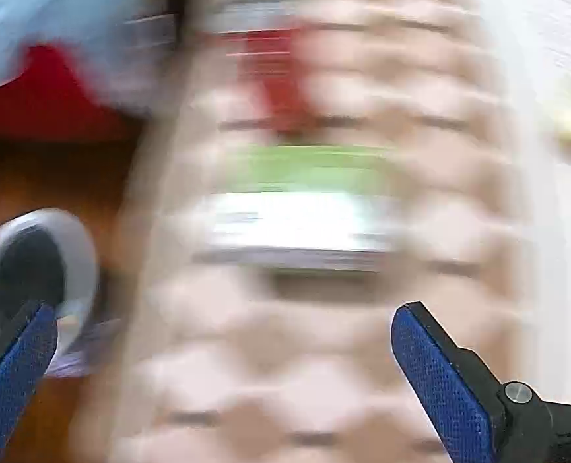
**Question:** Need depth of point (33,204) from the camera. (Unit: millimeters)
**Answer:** 903mm

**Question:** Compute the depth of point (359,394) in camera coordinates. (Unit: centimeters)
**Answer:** 24.2cm

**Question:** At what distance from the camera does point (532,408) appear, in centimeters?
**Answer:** 6.8cm

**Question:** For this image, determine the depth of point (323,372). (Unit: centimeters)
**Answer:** 25.1cm

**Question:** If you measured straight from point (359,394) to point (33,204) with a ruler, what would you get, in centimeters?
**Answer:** 97.0cm

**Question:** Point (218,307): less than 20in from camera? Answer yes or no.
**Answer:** yes

